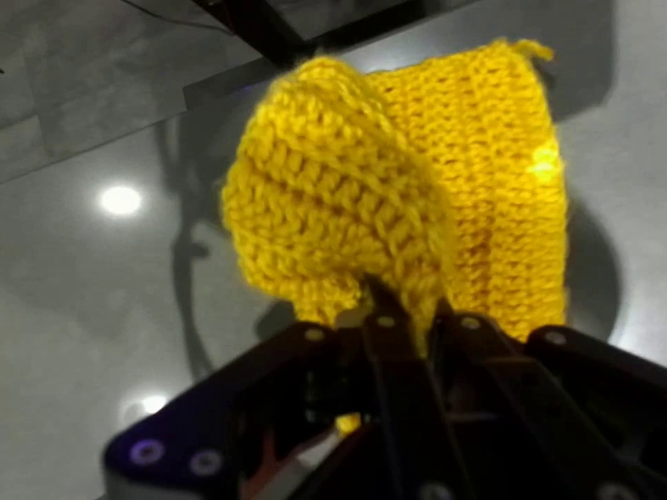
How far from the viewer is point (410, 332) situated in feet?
0.414

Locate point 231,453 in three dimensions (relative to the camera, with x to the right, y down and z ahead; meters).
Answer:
(-0.017, 0.034, 0.085)

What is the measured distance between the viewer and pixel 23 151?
1.427 meters

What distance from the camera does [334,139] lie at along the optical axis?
0.153 meters

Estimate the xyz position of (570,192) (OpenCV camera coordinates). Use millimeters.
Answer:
(108, -26, 239)

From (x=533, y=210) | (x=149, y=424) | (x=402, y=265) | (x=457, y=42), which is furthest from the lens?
(x=457, y=42)

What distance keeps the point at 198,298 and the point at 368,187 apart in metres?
0.172

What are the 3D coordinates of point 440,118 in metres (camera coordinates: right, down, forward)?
(0.036, -0.044, 0.172)

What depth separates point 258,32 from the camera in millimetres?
889

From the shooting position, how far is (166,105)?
1296mm

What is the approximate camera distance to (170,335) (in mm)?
297

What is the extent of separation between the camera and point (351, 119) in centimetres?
15.4

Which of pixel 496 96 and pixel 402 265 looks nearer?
pixel 402 265

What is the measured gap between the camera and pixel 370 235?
0.152 metres

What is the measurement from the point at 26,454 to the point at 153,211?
0.190 m

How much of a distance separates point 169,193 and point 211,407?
22.1 cm

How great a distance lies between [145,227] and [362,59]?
156 mm

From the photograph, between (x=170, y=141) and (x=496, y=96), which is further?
(x=170, y=141)

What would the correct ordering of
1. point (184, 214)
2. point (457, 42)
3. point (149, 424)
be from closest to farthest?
point (149, 424) → point (457, 42) → point (184, 214)

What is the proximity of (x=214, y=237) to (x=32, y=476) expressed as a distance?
0.210 metres

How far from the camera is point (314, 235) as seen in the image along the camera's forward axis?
0.520ft

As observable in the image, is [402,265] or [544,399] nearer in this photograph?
[544,399]

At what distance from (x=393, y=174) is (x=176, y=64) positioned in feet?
4.197
